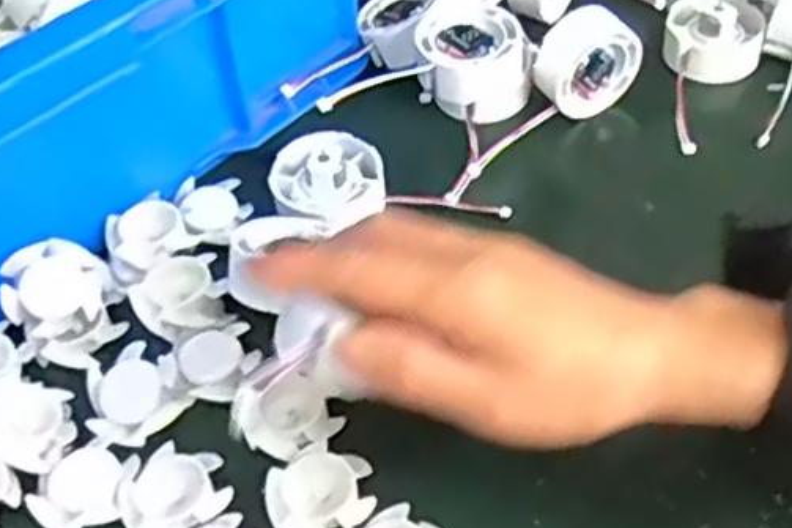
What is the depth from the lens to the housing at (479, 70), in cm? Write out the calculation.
Edge pixels: (475, 0), (475, 124)
Physical size parallel to the image plane ≈ 6.6 cm
Size in pixels = 124 − 0 = 124 px
Focal length ≈ 970 px
Depth = focal length × physical size / size in pixels = 970 × 6.6 / 124 = 51.6 cm
